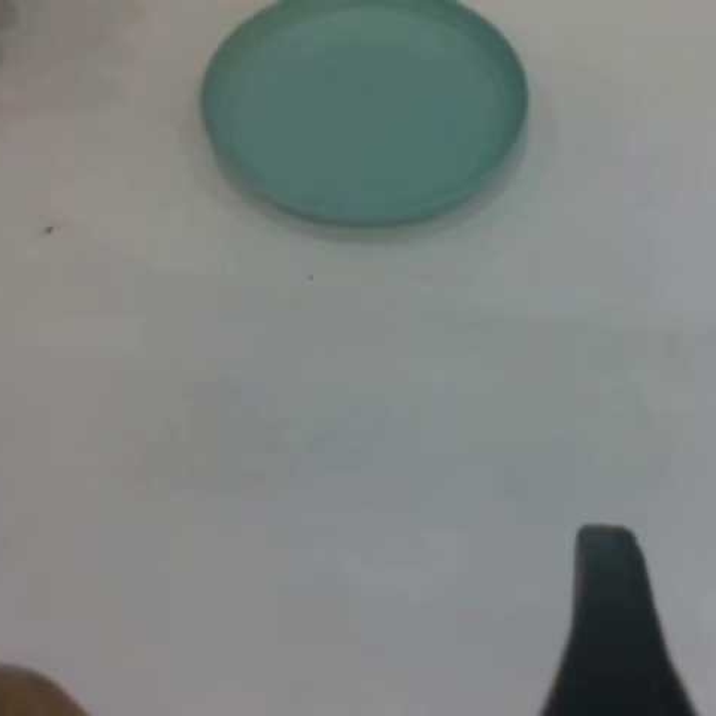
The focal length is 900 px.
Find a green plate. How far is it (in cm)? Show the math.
Location: (355, 111)
Edge pixels: (203, 112), (525, 112)
Size in pixels = 525 − 203 = 322 px
True size ≈ 20.1 cm
Depth = focal length × true size ÷ size in pixels = 900 × 20.1 ÷ 322 = 56.2 cm
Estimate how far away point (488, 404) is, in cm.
48.0
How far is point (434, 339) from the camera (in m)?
0.500
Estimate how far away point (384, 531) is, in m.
0.443
